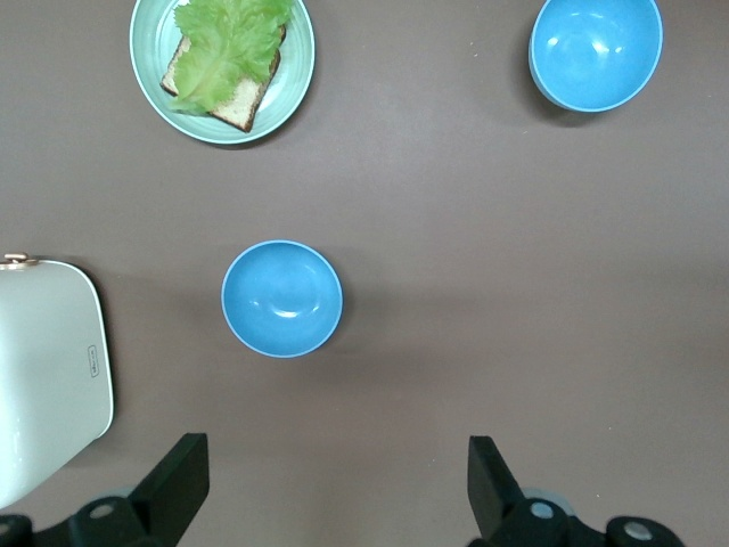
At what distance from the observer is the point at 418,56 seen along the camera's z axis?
499 mm

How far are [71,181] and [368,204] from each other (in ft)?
1.166

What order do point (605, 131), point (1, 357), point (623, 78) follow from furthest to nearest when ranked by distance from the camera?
point (605, 131)
point (623, 78)
point (1, 357)

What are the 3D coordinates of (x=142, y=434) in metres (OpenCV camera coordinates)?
(-0.297, 0.206, 0.579)

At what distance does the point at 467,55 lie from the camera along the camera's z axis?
0.499m

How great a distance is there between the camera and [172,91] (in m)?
0.483

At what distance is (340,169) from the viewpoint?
0.520 meters

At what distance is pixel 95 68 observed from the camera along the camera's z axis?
1.640 ft

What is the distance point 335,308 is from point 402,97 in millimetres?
255

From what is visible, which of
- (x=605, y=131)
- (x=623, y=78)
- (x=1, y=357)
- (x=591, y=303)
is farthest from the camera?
(x=591, y=303)

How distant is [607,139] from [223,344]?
1.730ft

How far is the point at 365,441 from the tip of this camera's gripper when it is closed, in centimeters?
44.3

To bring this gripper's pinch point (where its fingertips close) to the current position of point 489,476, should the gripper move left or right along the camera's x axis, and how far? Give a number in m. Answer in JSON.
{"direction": "right", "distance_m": 0.044}

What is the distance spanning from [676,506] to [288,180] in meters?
0.673

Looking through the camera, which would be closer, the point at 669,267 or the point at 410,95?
the point at 410,95

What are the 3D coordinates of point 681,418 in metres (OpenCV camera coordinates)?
(0.413, 0.185, 0.575)

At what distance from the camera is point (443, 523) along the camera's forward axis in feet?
1.977

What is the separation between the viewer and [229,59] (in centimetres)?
46.7

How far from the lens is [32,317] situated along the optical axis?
432mm

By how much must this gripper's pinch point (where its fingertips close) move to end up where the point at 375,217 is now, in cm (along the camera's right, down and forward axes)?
(1.9, -13.6, 36.6)

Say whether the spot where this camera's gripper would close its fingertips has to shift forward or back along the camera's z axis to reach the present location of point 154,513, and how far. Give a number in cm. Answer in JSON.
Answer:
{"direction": "back", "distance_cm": 5.0}

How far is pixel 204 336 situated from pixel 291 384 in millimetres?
125

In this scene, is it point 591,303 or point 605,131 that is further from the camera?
point 591,303

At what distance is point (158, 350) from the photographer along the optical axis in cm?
55.9

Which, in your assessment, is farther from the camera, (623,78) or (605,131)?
(605,131)

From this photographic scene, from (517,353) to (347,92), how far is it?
0.379 meters

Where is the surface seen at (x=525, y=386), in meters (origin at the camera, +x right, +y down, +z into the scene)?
(0.203, 0.140, 0.568)
